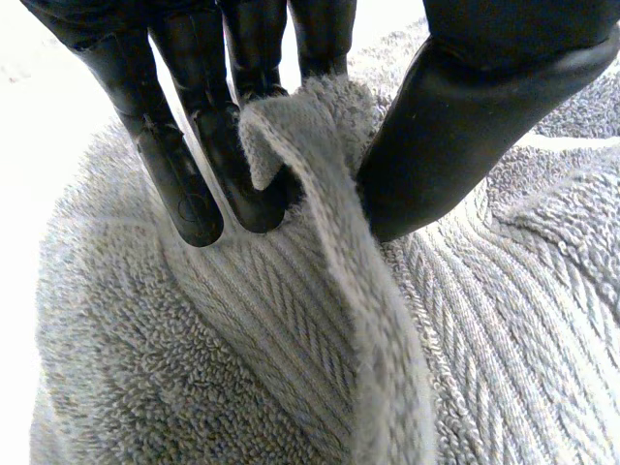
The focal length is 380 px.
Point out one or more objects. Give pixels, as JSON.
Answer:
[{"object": "towel", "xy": [321, 165]}]

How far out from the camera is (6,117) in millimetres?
357

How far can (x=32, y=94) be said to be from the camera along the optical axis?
398 millimetres

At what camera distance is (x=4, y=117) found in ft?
1.176
